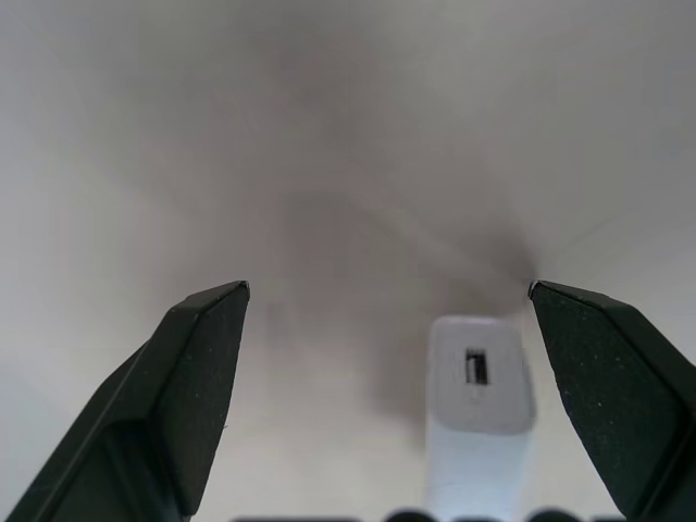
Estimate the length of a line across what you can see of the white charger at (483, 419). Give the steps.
Real span ~ 2.2 cm
Edges: (428, 418), (534, 420)
Span in pixels = sqrt((534 - 428)**2 + (420 - 418)**2) = 106 px
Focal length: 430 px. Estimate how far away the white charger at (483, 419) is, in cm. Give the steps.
Depth = focal length * real span / span in pixels = 430 * 2.2 / 106 = 8.9 cm
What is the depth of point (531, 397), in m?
0.09
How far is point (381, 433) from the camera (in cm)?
13.4
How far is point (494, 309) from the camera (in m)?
0.11
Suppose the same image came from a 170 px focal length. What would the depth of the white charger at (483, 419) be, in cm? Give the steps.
Depth = focal length * real span / span in pixels = 170 * 2.2 / 106 = 3.5 cm
